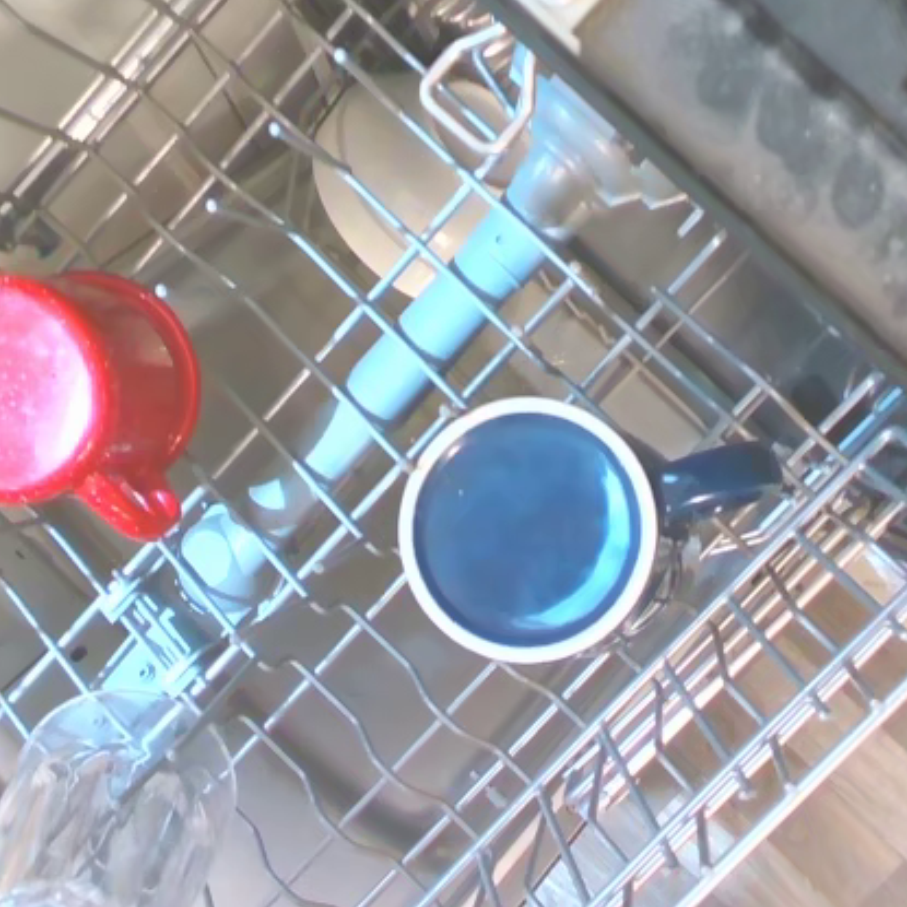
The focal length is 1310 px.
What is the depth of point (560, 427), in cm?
41.1
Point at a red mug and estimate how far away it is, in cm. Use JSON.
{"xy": [40, 390], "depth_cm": 44.5}
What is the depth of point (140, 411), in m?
0.474
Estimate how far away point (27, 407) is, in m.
0.446
